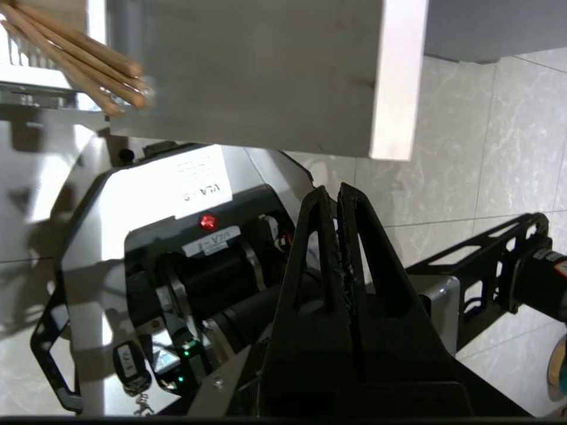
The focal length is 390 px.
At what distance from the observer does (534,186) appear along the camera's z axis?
5.063 feet

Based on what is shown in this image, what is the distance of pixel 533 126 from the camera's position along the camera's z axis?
143.8cm

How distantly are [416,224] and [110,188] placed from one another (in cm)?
97.6

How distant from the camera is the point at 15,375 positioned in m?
0.808

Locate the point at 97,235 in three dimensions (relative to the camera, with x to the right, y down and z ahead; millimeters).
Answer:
(-272, 34, 575)

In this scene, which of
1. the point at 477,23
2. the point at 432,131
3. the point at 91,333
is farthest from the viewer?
the point at 432,131

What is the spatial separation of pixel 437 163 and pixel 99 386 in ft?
3.606

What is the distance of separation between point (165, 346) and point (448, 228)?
41.21 inches

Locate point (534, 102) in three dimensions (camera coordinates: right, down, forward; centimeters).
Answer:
(94.8, -41.6, 140.7)

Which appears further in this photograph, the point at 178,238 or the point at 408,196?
the point at 408,196

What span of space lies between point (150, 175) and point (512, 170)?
4.528 feet

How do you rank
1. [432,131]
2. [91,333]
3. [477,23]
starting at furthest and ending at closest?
[432,131] → [477,23] → [91,333]

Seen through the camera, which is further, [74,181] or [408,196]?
[408,196]

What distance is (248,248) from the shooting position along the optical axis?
70.4 cm

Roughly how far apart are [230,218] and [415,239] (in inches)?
32.04

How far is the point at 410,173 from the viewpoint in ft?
3.901

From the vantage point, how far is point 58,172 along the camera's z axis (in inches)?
28.97

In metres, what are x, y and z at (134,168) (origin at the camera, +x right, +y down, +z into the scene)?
(-0.225, -0.066, 0.592)

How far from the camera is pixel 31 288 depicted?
0.770 m

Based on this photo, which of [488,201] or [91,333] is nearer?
[91,333]

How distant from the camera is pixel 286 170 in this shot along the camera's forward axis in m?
0.708

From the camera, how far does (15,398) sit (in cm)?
82.1

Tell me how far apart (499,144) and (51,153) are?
137.7 cm
